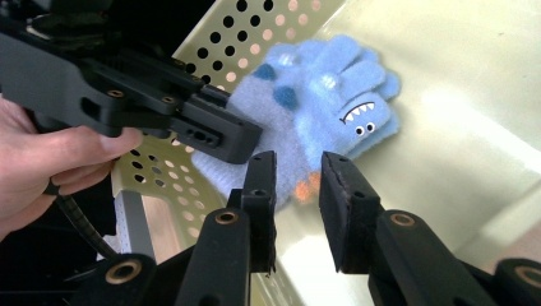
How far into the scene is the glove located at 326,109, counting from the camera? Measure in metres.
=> 0.173 metres
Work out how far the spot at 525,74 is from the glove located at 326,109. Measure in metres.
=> 0.103 metres
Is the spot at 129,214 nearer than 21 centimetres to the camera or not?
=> yes
